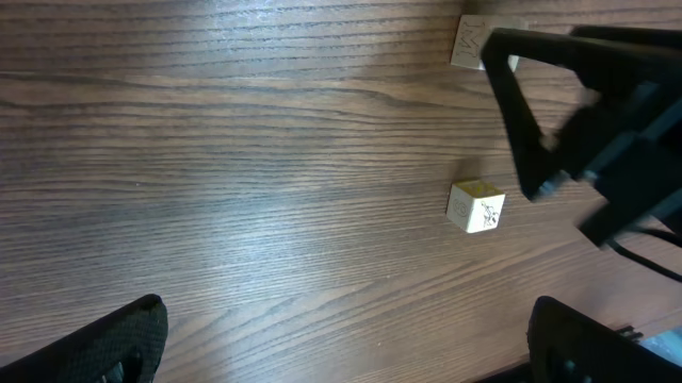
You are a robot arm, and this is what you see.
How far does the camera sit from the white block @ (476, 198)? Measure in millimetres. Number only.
255
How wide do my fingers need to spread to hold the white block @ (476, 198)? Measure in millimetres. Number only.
39
